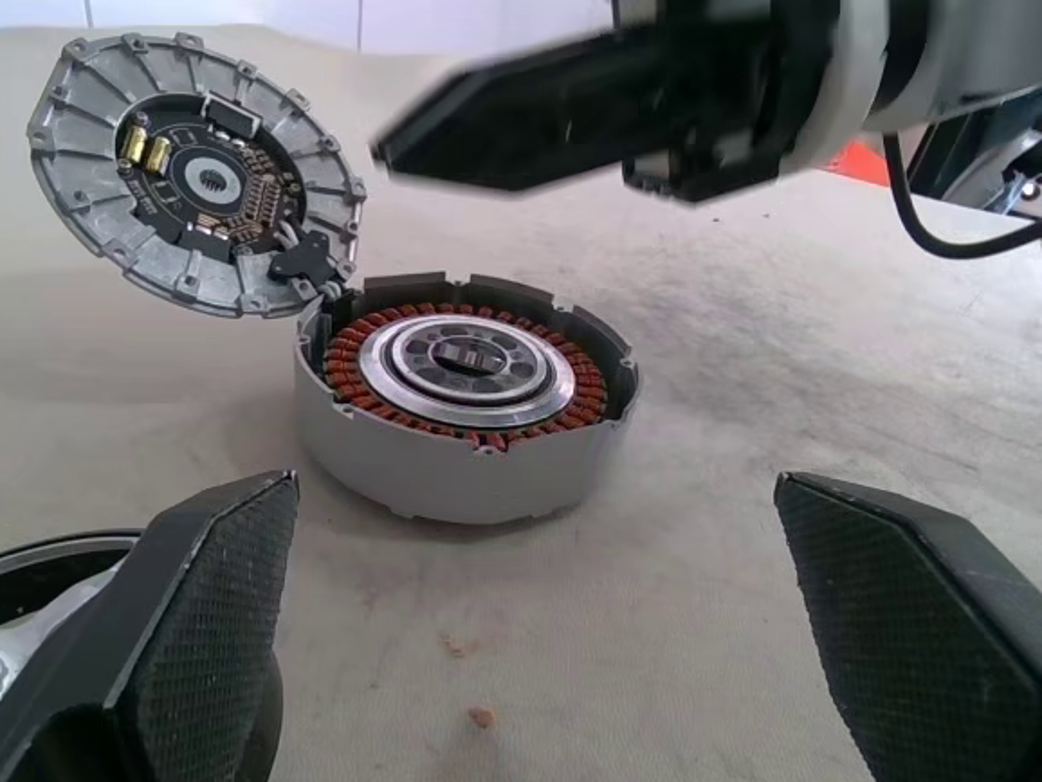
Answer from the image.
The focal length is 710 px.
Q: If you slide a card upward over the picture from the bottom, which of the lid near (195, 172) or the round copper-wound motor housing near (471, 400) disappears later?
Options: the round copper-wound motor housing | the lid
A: the lid
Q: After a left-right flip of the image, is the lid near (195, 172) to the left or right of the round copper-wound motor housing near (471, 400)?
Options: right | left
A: right
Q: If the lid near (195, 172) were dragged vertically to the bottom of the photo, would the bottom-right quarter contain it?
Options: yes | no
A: no
